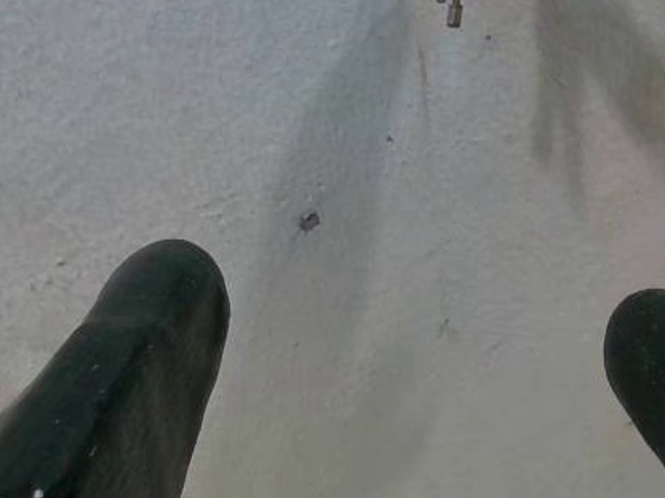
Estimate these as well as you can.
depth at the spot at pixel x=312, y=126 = 22.9 centimetres
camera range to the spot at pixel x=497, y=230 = 26.9 centimetres
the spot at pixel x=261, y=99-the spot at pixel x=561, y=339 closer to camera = the spot at pixel x=261, y=99
